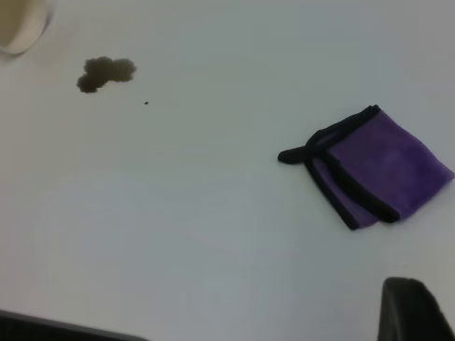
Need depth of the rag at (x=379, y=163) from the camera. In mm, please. Around 550 mm.
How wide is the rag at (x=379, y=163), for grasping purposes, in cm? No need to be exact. Best guess: 12 cm.
